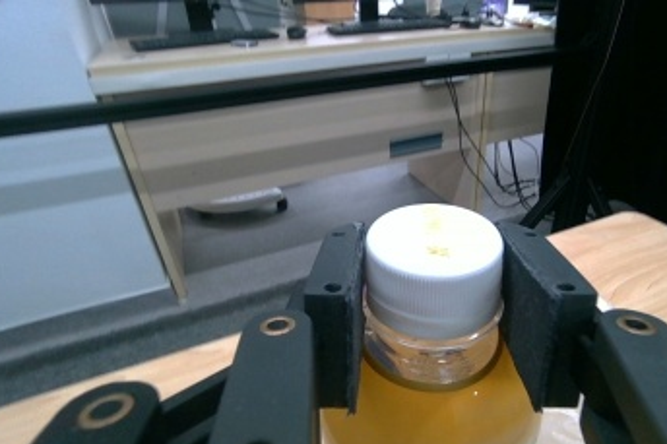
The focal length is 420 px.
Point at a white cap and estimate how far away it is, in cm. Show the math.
Position in the image: (433, 243)
Edge pixels: (365, 271), (501, 271)
Size in the image = 501 - 365 = 136 px
Physical size ≈ 2.7 cm
Depth = focal length × physical size / size in the image = 420 × 2.7 / 136 = 8.3 cm
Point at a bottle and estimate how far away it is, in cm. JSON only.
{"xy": [446, 413], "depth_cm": 7.9}
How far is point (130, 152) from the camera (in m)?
1.15
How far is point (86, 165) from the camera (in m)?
1.10
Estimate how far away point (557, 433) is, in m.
0.23
